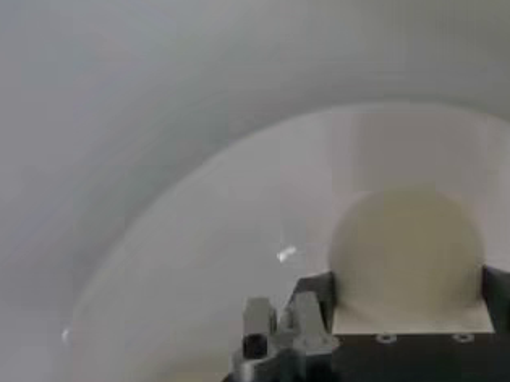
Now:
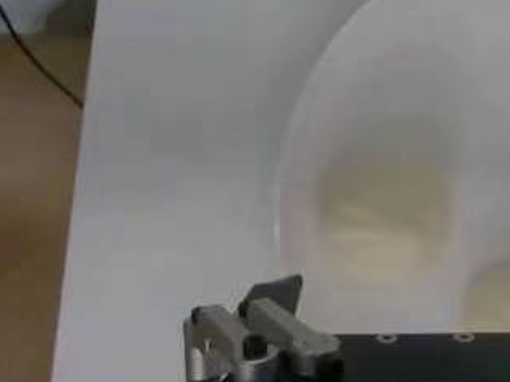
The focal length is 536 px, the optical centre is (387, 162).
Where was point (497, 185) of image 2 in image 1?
out of view
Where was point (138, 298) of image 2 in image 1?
out of view
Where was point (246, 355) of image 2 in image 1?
on the gripper
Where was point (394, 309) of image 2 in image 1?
out of view
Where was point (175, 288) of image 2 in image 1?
out of view
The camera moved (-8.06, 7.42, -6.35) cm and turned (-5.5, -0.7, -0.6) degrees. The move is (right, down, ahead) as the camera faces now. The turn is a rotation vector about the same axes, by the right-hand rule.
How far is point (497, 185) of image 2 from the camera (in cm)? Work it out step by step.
In image 1: out of view, so can't triangulate
Depth by eye ≈ 34.4 cm
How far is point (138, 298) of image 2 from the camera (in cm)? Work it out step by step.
In image 1: out of view, so can't triangulate
Depth by eye ≈ 30.6 cm
